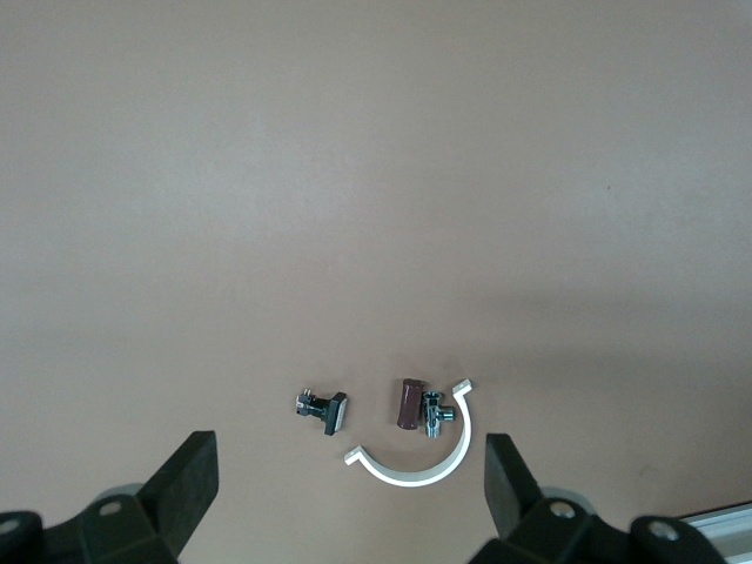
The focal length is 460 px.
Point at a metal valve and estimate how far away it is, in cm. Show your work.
Location: (432, 415)
Edge pixels: (438, 393), (438, 434)
Size in pixels = 434 − 393 = 41 px
Real size ≈ 5.5 cm
Distance from the camera = focal length × real size ÷ size in pixels = 460 × 5.5 ÷ 41 = 61.7 cm
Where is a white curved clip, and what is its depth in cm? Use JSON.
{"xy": [410, 479], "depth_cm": 61.8}
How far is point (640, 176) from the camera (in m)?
0.570
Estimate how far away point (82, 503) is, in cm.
66.2
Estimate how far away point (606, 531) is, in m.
0.106
